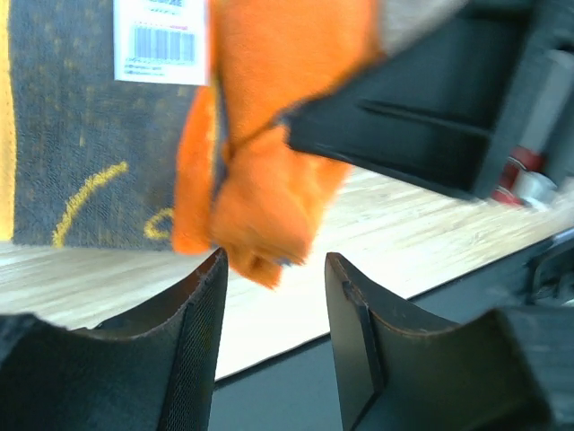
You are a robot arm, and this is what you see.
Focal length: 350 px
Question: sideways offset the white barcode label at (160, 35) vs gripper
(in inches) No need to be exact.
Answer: 2 inches left

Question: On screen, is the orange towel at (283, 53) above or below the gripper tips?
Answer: Above

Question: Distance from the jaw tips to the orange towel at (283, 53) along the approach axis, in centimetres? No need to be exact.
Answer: Roughly 7 centimetres

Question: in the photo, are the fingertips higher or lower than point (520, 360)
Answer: Higher

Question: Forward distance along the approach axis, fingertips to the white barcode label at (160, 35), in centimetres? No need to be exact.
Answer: Roughly 7 centimetres

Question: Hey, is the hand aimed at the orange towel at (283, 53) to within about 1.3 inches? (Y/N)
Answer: N

